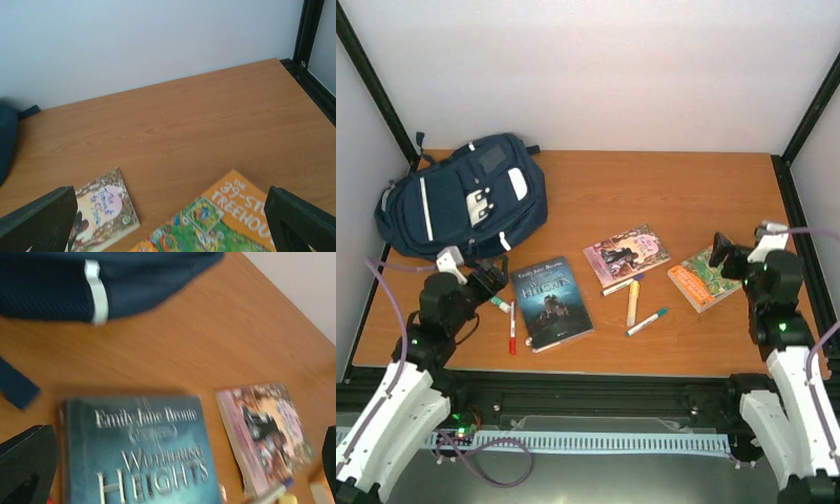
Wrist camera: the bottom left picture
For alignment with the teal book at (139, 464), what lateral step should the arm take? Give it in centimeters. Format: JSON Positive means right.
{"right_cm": -4.0}
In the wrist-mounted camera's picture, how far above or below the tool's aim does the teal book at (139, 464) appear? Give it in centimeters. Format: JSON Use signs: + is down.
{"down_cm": 11.6}
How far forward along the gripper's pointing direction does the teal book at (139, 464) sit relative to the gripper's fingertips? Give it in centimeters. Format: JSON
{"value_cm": 9.5}
